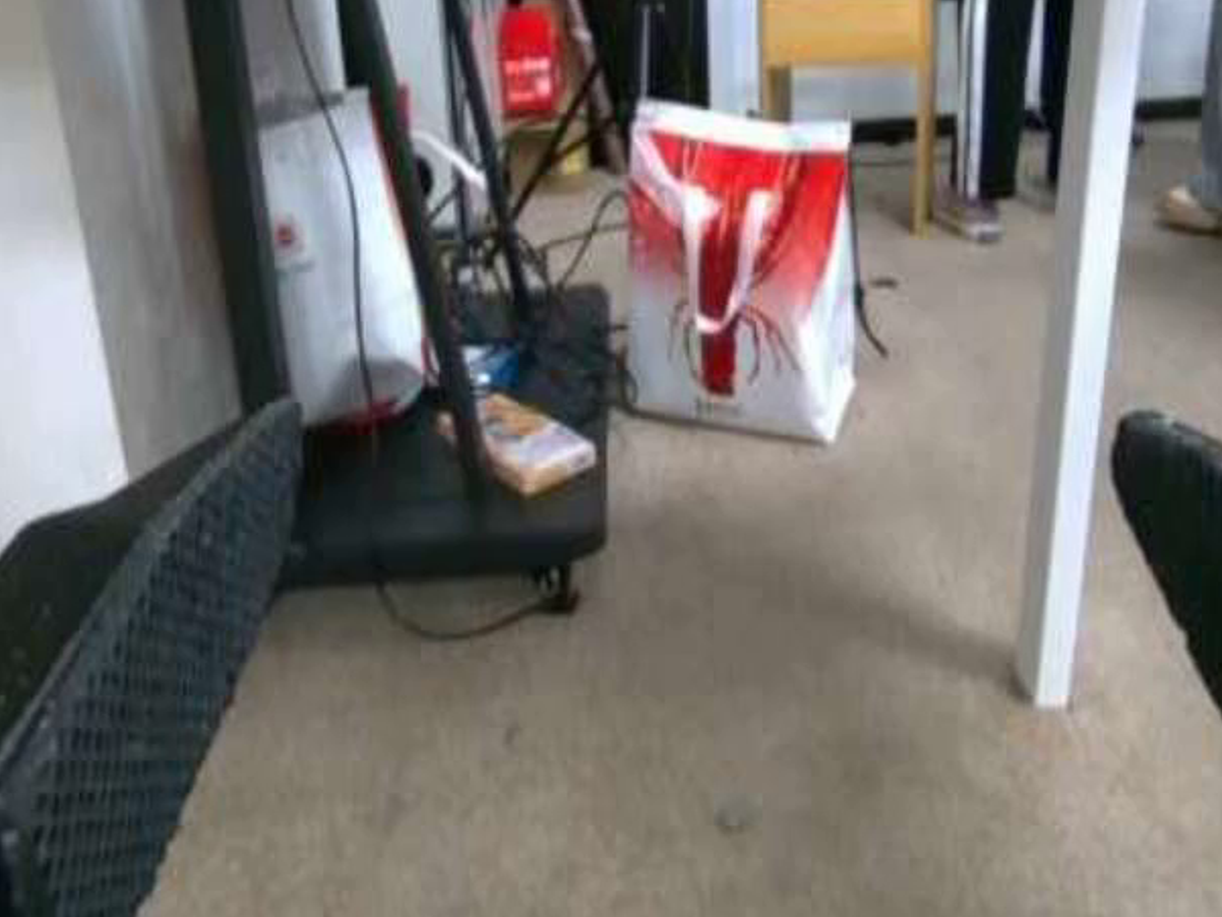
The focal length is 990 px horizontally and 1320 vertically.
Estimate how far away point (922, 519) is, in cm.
112.5
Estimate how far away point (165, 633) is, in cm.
8.8
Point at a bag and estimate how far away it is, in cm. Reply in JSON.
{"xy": [741, 220], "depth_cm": 123.9}
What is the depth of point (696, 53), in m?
2.770
